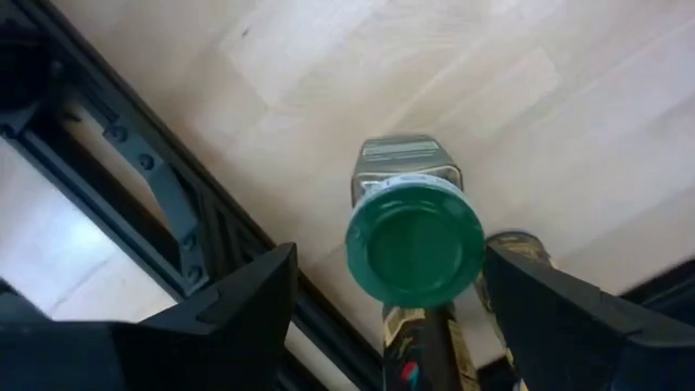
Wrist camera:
Suppose the black frame rail at 189,254 is pushed on its right side, camera view. Does it slide toward the green lid at 414,238? Answer: No
For a viewer looking at a mirror reflection of this photo, which item sits on the right-hand side, the green lid at 414,238 or the black frame rail at 189,254? Answer: The black frame rail
Switching sharp focus from the black frame rail at 189,254 to the green lid at 414,238, should the focus distance move nearer or farther? Answer: Nearer
If a lamp at the camera lit two equally pale objects, which would get more light, the black frame rail at 189,254 or the green lid at 414,238? Answer: The green lid
